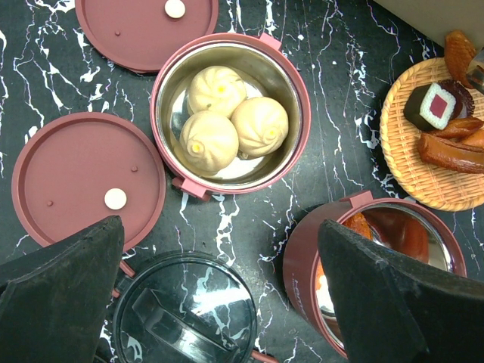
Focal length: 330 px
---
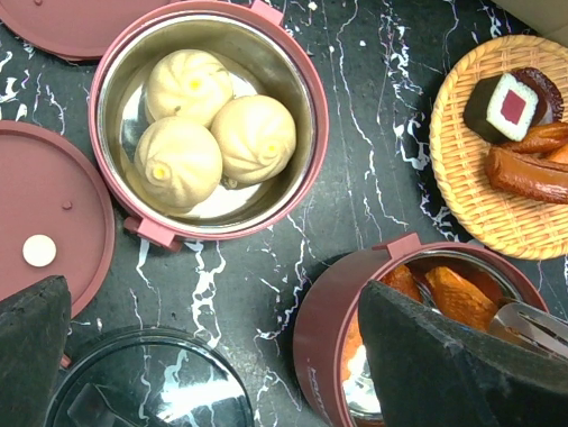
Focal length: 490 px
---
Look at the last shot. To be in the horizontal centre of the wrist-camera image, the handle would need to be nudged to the right.
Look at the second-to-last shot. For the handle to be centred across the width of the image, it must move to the right.
